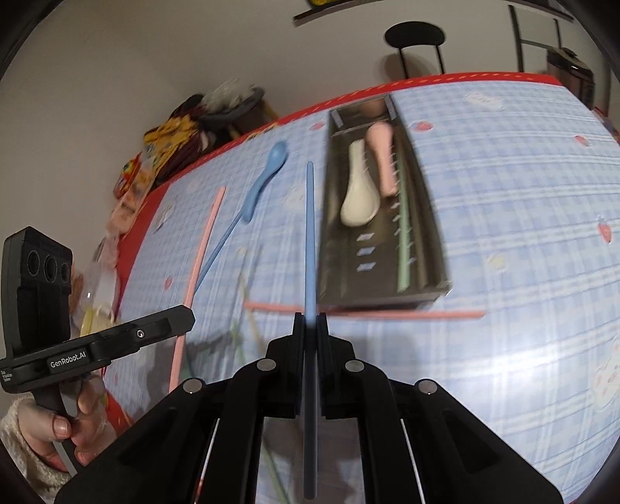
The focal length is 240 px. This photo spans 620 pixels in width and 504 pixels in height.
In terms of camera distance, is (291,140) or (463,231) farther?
(291,140)

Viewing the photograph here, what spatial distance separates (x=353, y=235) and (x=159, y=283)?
36.0 centimetres

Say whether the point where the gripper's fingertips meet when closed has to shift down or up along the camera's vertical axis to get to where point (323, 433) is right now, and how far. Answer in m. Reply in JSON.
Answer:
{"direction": "down", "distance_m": 0.107}

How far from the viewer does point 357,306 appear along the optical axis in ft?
0.635

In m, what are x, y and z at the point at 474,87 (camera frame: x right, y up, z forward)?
(0.282, 0.291, 0.250)

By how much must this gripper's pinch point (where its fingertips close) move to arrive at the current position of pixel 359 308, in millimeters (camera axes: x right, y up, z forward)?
(42, -6, 66)

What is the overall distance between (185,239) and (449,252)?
41.1cm

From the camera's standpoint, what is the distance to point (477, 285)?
15.5 cm

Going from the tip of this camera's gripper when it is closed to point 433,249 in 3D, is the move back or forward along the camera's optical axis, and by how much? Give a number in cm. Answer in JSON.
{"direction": "forward", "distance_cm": 2.2}

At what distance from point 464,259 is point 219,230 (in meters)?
0.328

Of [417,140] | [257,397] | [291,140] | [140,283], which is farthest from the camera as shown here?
[140,283]

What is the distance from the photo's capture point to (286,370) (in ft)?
0.259

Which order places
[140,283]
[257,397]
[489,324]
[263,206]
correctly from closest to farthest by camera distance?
[257,397] → [489,324] → [263,206] → [140,283]

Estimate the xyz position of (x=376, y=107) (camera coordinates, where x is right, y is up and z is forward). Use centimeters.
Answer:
(9.7, 21.4, 28.2)

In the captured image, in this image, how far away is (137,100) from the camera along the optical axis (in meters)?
0.738

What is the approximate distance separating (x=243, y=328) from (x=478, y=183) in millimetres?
293

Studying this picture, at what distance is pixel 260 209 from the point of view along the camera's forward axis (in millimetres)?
323

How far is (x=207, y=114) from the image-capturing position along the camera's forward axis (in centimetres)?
83.0

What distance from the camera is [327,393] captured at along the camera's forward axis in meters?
0.071

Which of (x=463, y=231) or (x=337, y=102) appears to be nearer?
(x=463, y=231)

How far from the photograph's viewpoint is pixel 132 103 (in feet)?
2.355

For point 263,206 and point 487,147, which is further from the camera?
point 263,206

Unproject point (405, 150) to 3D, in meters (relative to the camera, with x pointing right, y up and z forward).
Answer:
(0.110, 0.123, 0.237)

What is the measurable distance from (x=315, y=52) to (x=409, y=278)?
1132mm

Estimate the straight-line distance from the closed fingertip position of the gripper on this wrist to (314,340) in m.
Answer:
0.015

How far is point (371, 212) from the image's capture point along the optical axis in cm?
21.3

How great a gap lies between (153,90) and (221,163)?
37.83 inches
